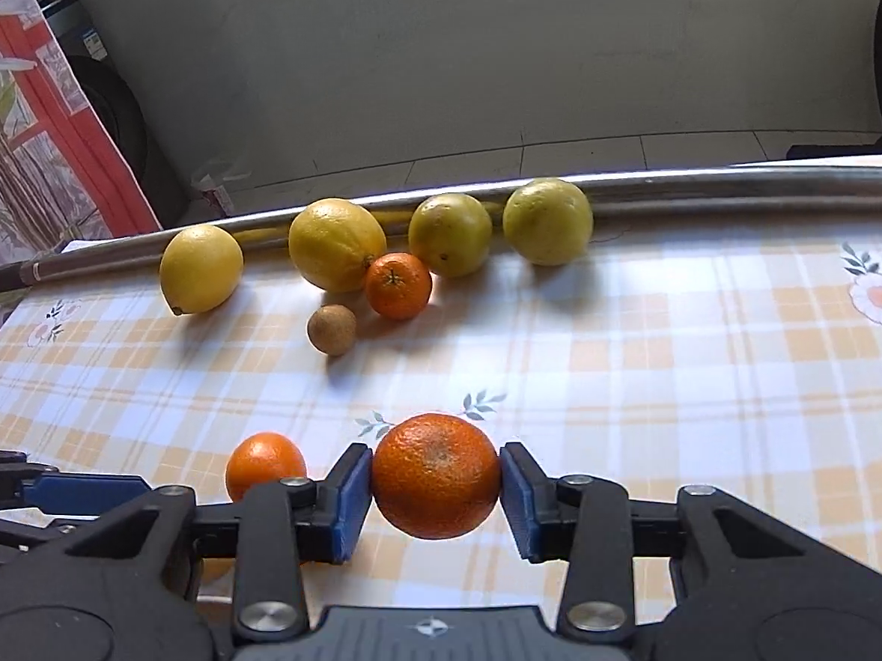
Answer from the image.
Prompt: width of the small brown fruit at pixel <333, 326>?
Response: 0.026 m

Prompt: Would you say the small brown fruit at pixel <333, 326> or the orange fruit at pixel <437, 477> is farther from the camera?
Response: the small brown fruit

